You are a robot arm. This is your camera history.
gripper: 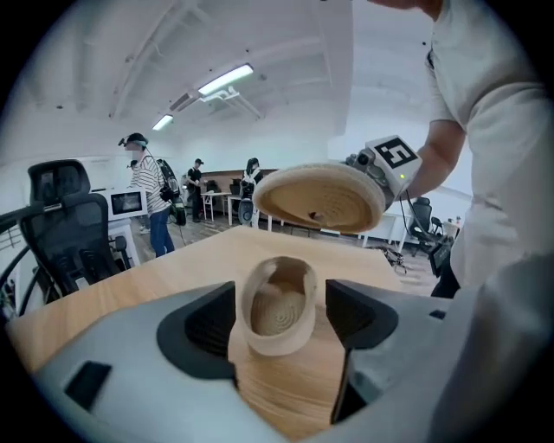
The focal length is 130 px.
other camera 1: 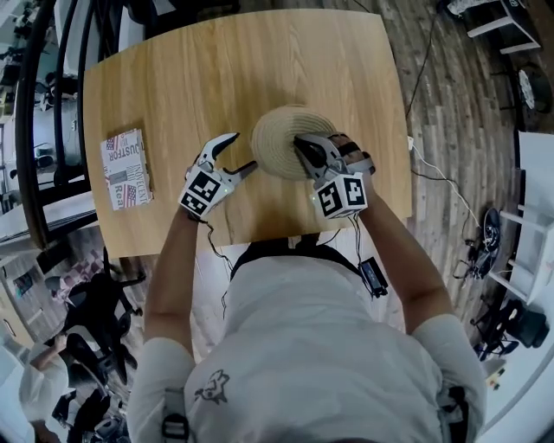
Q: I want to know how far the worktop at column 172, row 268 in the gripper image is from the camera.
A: Somewhere near 34 centimetres.
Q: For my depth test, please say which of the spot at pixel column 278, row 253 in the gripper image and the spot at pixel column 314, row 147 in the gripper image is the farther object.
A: I think the spot at pixel column 314, row 147 in the gripper image.
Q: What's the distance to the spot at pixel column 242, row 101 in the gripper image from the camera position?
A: It's roughly 208 centimetres from the lens.
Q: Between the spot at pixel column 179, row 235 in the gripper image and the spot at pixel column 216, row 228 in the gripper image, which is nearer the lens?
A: Looks like the spot at pixel column 179, row 235 in the gripper image.
